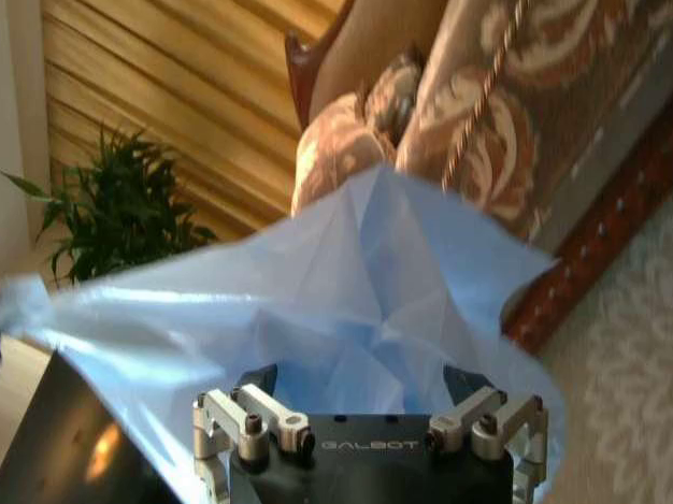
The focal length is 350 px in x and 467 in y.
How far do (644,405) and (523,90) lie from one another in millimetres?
454

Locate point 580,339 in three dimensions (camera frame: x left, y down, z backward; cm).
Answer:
(-51.6, 13.9, -72.8)

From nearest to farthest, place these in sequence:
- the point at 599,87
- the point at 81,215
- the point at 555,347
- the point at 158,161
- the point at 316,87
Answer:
the point at 599,87
the point at 555,347
the point at 316,87
the point at 81,215
the point at 158,161

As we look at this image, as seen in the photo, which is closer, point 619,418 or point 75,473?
point 619,418

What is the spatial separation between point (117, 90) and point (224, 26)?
0.81 m

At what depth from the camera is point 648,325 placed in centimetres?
60.1

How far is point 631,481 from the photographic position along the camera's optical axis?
1.819ft

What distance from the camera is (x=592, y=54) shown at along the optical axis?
0.44 metres

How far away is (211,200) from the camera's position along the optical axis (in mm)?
2477

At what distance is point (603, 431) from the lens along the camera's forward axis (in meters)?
0.62

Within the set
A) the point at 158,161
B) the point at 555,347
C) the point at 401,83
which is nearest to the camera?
the point at 555,347

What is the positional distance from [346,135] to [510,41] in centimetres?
49.3

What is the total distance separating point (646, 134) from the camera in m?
0.54

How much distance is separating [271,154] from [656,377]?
6.990ft

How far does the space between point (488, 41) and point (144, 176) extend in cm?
186.0

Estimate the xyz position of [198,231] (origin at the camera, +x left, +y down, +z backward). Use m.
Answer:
(0.779, -0.085, -1.975)

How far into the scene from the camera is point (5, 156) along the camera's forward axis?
86.96 inches

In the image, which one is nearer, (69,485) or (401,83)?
(401,83)

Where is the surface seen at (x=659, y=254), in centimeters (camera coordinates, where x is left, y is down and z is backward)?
(-58.0, 0.3, -61.7)

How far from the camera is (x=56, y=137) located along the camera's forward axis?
245.9 centimetres

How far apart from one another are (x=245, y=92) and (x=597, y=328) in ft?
6.66

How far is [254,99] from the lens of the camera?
2.20m

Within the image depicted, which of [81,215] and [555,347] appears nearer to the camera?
[555,347]
